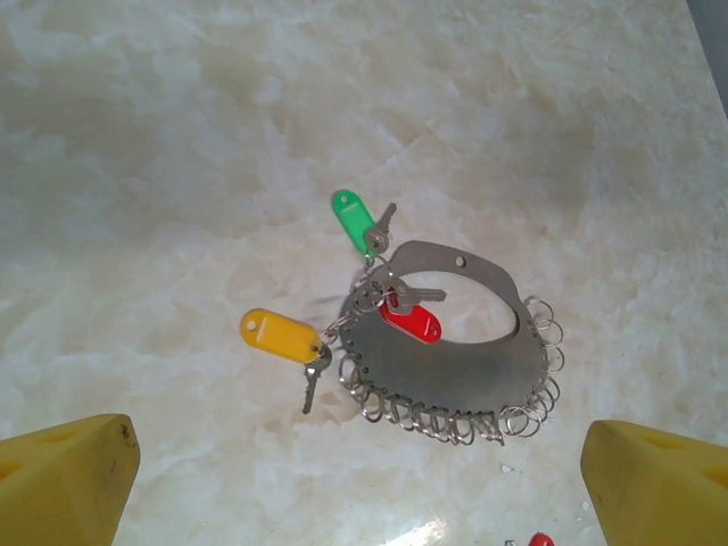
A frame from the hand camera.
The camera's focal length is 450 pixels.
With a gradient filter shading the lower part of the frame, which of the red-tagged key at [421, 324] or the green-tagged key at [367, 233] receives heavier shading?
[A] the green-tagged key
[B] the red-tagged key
B
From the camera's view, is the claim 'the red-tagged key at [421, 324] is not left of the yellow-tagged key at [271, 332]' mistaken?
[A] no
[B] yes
A
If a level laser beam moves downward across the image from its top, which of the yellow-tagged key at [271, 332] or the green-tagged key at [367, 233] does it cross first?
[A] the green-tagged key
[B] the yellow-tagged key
A
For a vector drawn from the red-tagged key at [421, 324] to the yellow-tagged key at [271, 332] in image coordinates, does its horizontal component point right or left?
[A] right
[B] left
B
